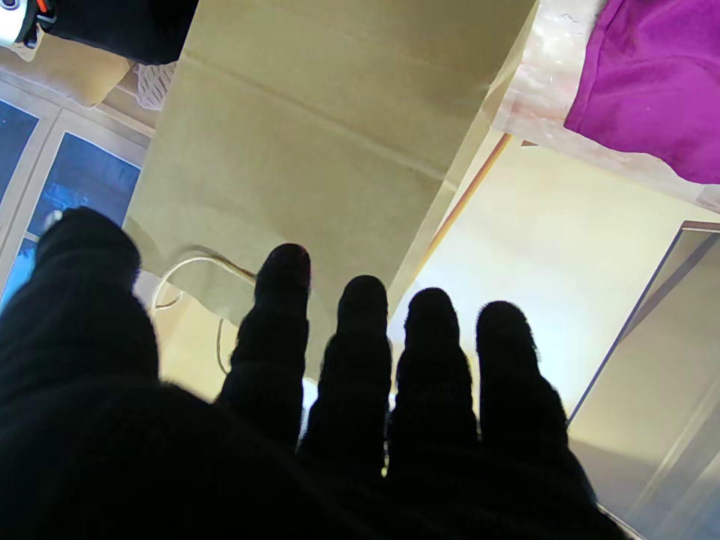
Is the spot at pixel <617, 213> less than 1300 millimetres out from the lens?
Yes.
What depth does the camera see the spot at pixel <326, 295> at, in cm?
26.2 centimetres.
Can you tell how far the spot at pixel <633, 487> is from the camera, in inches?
24.4 inches.
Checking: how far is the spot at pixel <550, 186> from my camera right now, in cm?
62.6 centimetres.
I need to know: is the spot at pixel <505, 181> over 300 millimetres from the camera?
Yes.
